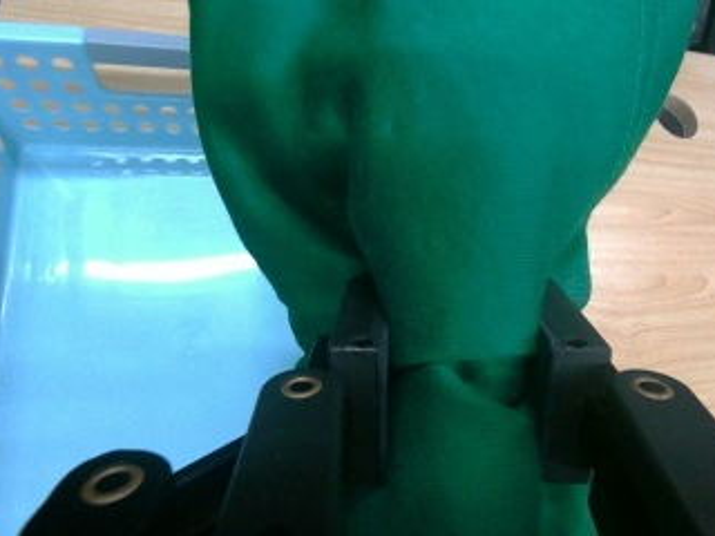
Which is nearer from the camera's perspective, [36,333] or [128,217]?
[36,333]

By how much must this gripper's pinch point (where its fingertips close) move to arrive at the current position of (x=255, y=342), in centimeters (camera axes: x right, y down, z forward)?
(-8.0, 3.8, 18.8)

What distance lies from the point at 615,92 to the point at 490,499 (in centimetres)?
7.0

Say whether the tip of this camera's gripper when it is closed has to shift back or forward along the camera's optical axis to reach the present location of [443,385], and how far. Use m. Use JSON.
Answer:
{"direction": "back", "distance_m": 0.032}

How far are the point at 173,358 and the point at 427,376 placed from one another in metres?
0.24

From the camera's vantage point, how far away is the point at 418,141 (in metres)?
0.08

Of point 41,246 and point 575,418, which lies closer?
point 575,418

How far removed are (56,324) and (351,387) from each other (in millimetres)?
265

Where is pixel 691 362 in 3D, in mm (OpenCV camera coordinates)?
(259, 74, 353)

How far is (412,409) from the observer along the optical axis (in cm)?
8.0

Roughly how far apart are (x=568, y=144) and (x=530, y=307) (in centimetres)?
2.8

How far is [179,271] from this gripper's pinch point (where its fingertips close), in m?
0.23

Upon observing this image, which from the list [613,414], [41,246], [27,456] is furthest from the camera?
[41,246]

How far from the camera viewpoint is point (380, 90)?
0.08 m

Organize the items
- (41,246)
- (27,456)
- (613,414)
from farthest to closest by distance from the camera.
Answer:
(41,246) > (27,456) > (613,414)

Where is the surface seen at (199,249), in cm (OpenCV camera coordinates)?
(-9.7, -1.2, 31.3)

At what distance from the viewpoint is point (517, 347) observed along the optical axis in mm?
80

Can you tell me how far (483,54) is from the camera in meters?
0.08

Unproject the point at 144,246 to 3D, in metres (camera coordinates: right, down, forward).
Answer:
(-0.129, -0.013, 0.307)

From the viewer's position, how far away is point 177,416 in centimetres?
27.9

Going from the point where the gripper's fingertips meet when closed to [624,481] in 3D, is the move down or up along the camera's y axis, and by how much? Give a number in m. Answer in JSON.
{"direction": "down", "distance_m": 0.019}

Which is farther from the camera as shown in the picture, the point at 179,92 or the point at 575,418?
the point at 179,92

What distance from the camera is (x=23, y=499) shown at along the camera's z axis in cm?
25.5

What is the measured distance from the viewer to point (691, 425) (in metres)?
0.06

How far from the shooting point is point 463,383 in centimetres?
8.1

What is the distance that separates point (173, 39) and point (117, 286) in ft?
0.47

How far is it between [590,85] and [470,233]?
0.106 feet
